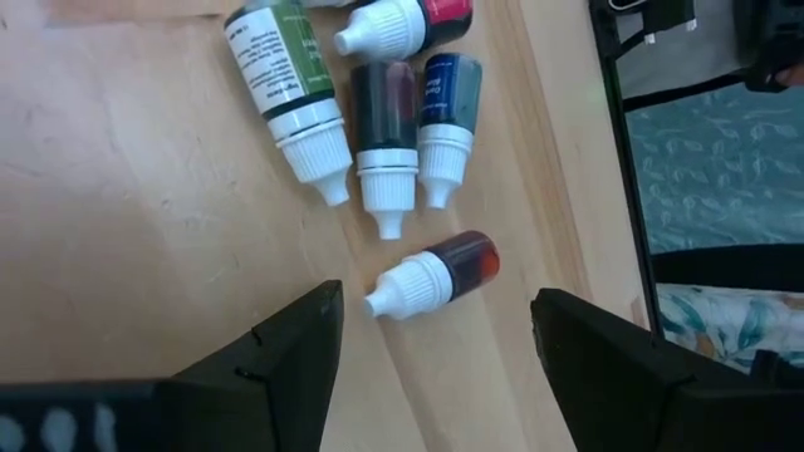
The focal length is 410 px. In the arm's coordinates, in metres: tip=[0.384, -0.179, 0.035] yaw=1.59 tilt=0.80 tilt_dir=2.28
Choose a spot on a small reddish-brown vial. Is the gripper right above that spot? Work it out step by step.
Small reddish-brown vial: at (440, 273)
Where the gripper would land: (422, 299)
Error right in the image ≈ 0.006 m
Error up in the image ≈ 0.008 m
Image right, in the arm's axes = (cos(yaw), sin(yaw)) = (cos(1.59), sin(1.59)) = (-0.019, 1.000)
Image up, in the arm's axes = (-sin(yaw), cos(yaw)) = (-1.000, -0.019)
Move = error right * image right + error up * image up = 0.006 * (-0.019, 1.000) + 0.008 * (-1.000, -0.019) = (-0.008, 0.006) m
Goal = tip + move = (0.384, -0.179) + (-0.008, 0.006) = (0.376, -0.173) m
Distance to move = sqrt((-0.008)^2 + 0.006^2) = 0.010 m
Lined up (within 0.02 m)? 0.010 < 0.02, so yes
